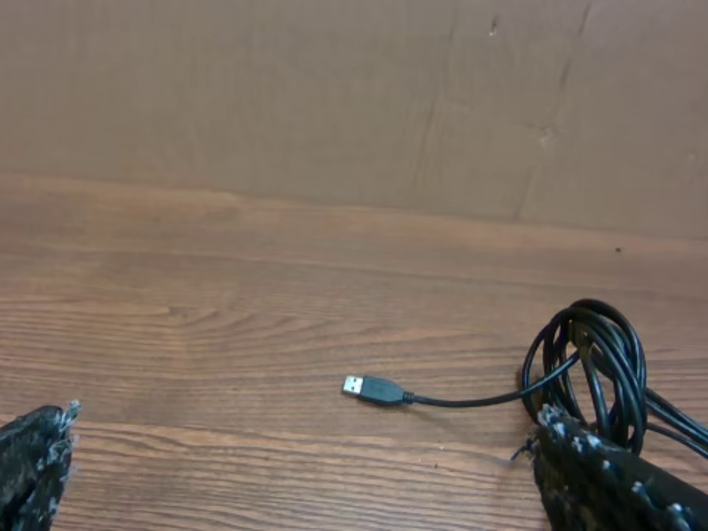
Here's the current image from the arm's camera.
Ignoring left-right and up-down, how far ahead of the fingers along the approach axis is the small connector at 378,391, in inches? Around 7.3 in forward.
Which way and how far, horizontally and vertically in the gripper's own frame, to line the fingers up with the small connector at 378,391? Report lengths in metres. It's 0.047 m to the right and 0.149 m down.
